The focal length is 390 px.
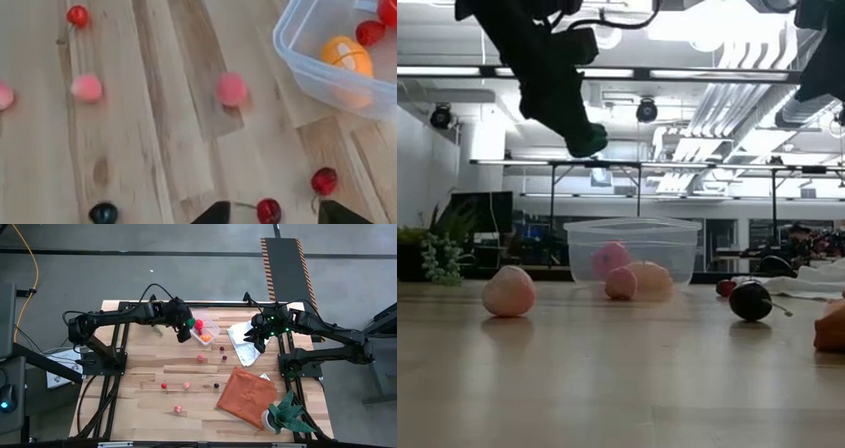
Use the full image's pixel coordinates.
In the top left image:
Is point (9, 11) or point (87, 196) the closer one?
point (87, 196)

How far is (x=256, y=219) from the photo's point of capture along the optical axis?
329 mm

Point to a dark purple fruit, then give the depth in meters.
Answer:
(101, 215), 0.360 meters

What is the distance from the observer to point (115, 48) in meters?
0.478

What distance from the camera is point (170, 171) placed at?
0.378 metres

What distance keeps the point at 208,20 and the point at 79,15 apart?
160mm

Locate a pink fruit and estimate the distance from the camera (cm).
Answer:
[231, 88], 37.5 cm

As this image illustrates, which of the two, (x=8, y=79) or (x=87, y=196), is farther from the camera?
(x=8, y=79)

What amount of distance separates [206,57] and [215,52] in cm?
1.2

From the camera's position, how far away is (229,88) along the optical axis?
0.376m

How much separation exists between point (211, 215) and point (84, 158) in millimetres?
349

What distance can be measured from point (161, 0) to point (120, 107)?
14.5cm

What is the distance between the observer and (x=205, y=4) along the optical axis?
1.527ft

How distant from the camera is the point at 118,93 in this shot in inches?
17.49

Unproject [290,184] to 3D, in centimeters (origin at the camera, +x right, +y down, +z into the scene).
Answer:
(8.1, 6.4, 33.4)

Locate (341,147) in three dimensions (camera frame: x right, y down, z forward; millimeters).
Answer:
(126, 31, 334)

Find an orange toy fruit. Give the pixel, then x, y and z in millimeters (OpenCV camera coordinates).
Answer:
[345,57], at (127, -47, 332)

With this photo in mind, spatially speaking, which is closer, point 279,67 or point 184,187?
point 184,187

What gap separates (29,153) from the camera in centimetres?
44.5

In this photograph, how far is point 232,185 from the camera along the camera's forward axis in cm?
35.1
